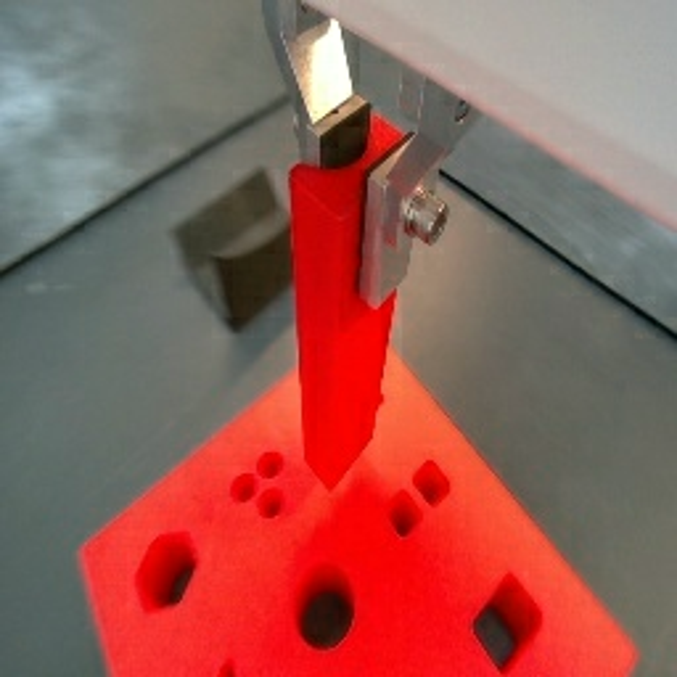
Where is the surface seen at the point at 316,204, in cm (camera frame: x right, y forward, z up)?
(-0.4, 12.7, 3.1)

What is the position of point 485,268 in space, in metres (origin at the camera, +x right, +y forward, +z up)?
(0.158, 0.423, 0.056)

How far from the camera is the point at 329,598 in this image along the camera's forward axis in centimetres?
26.6

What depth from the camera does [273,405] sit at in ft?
0.97

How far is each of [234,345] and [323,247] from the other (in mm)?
272

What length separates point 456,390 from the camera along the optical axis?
13.97 inches

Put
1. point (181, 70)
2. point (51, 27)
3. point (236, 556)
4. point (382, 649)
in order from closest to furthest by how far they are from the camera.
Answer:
point (382, 649) < point (236, 556) < point (51, 27) < point (181, 70)

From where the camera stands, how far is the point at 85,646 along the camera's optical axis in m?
0.27

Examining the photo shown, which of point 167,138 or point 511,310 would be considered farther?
point 167,138

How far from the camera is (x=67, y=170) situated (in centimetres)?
47.6

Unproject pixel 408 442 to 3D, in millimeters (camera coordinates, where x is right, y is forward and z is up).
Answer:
(52, 278, -51)

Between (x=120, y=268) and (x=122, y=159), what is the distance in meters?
0.12

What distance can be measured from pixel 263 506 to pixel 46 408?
0.23 m

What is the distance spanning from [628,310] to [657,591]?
19.6 centimetres

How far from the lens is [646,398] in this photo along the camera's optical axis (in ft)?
1.12

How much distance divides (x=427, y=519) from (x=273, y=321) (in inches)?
8.29

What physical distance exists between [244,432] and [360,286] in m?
0.17

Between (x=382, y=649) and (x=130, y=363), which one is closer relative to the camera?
(x=382, y=649)

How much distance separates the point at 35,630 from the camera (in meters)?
0.28

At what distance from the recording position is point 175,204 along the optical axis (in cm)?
49.6

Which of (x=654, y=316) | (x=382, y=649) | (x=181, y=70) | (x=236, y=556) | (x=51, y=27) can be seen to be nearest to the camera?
(x=382, y=649)

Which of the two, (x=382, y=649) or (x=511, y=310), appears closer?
(x=382, y=649)

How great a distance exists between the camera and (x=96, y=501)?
0.32m
